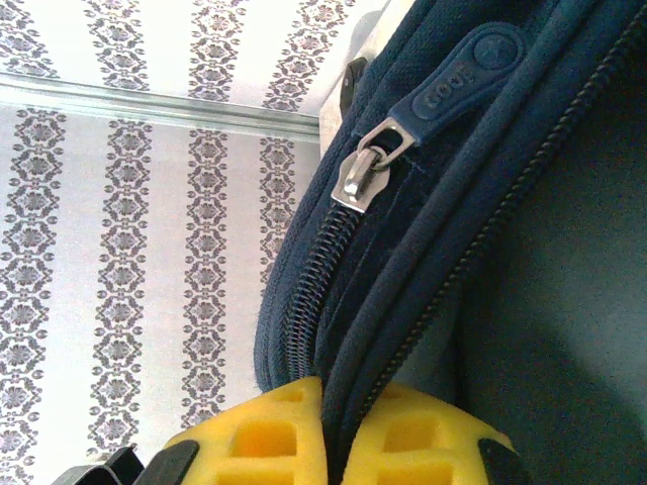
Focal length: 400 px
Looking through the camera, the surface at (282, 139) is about eighty centimetres away.
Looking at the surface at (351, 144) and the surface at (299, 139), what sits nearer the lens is the surface at (351, 144).
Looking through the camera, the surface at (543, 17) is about six centimetres away.
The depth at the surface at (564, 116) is six centimetres.
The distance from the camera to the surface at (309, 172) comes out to eighty-one centimetres.
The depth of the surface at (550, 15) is six centimetres.
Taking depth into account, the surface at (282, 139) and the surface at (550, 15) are seventy-seven centimetres apart.
